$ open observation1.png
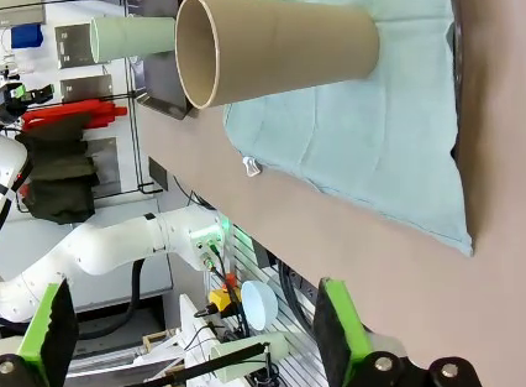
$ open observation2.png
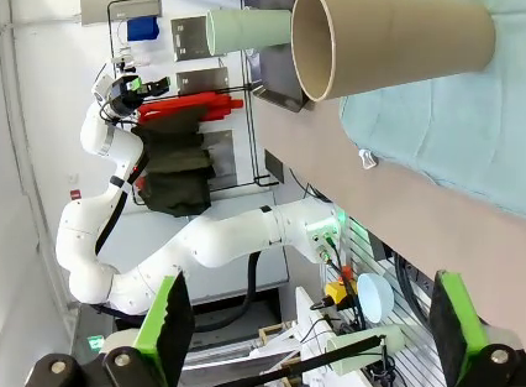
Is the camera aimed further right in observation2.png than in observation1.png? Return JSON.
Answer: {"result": "no"}
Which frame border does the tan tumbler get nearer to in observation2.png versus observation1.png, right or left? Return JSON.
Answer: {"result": "right"}
